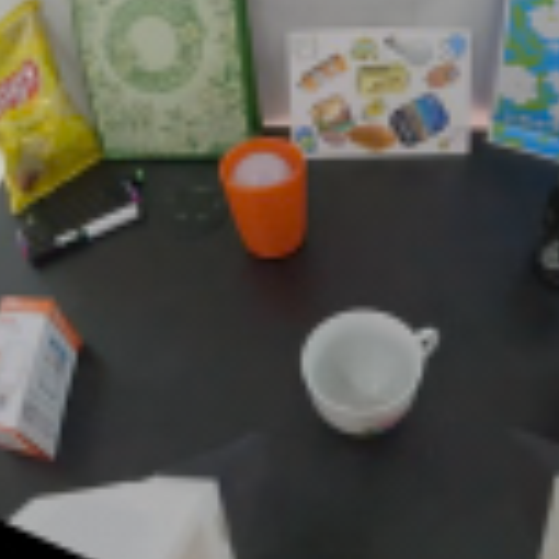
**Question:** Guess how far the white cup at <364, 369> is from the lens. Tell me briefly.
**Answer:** Around 343 mm.

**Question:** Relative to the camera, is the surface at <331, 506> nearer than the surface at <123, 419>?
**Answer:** yes

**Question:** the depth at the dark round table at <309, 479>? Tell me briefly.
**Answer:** Roughly 314 mm from the viewpoint.

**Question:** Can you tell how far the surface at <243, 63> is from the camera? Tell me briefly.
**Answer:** Close to 483 mm.

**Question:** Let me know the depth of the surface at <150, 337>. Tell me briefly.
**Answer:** 410 mm, roughly.

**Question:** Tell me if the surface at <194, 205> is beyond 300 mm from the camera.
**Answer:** yes

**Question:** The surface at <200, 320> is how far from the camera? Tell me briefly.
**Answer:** About 415 mm.

